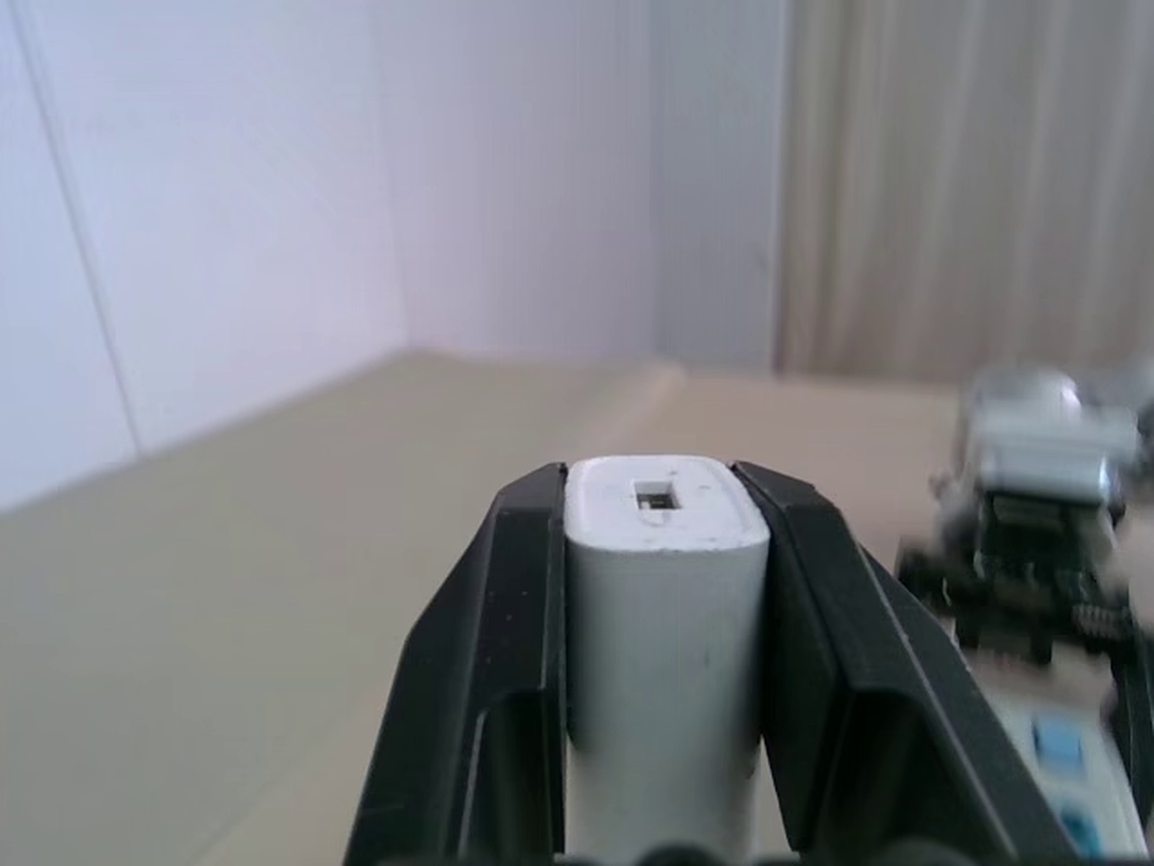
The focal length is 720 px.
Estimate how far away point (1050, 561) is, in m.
0.270
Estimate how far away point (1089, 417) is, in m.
0.248
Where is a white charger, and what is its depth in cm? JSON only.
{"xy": [668, 533], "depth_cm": 7.3}
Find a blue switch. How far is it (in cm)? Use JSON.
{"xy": [1055, 735], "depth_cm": 23.6}
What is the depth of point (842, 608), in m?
0.063
